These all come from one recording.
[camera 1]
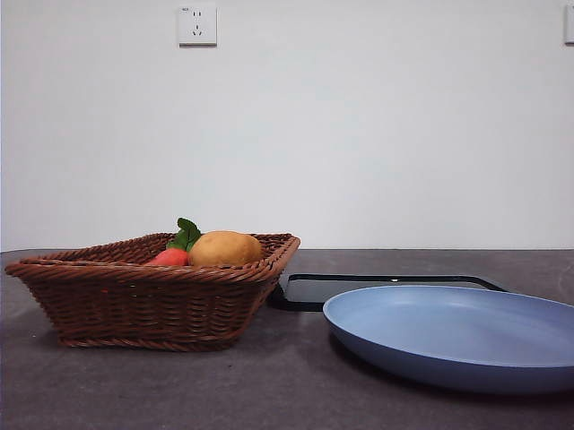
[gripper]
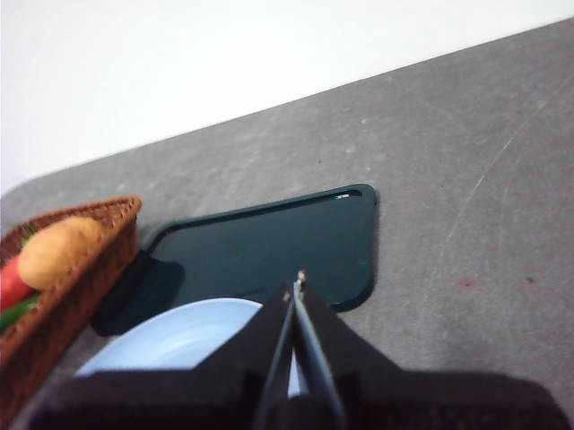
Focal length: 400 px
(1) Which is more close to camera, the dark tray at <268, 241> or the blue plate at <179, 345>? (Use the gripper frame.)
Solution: the blue plate
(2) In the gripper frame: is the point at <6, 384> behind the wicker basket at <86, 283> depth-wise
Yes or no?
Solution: no
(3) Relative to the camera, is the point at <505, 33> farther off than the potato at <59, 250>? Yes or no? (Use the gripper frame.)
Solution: yes
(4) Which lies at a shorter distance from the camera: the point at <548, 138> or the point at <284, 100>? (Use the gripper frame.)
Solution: the point at <548, 138>
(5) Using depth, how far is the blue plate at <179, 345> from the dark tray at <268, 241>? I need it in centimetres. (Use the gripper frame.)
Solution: approximately 12.6 cm
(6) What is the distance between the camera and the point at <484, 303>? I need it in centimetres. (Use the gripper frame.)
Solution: approximately 25.9 cm
